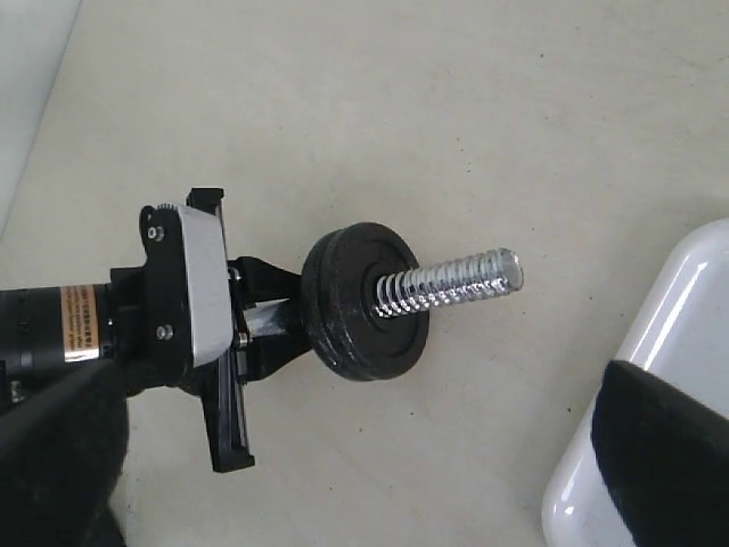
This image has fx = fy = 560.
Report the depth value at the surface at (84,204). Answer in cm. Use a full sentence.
The camera is separated from the surface at (84,204) by 71.0cm.
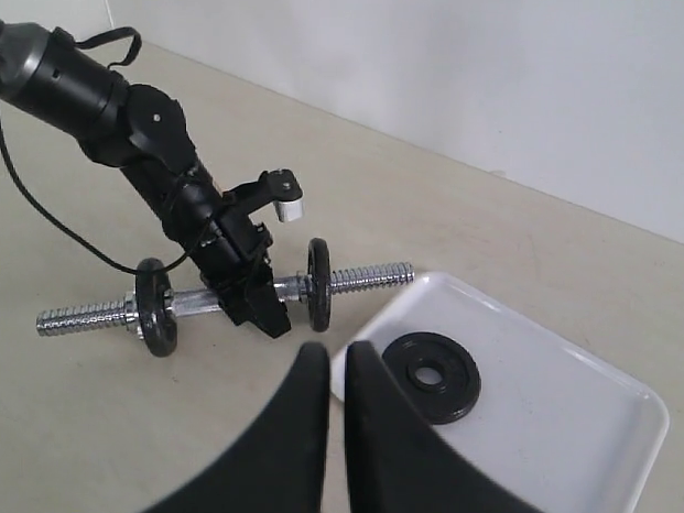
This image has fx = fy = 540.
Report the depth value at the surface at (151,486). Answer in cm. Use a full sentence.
The camera is separated from the surface at (151,486) by 44.4cm.
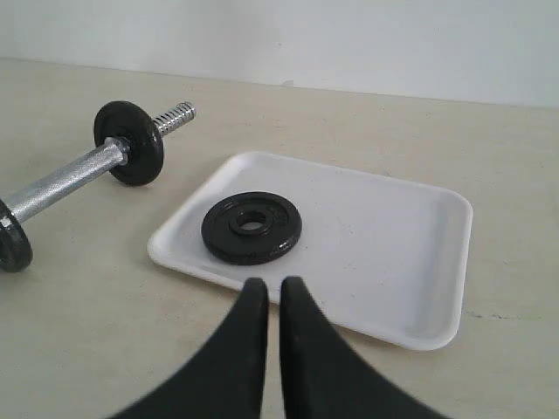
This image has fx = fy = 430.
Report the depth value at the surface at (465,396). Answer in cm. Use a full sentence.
The camera is separated from the surface at (465,396) by 27.1cm.
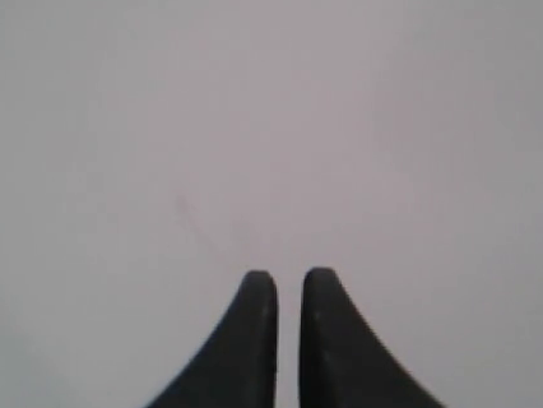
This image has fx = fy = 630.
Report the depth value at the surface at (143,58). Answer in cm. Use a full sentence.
The camera is separated from the surface at (143,58) by 75.3cm.
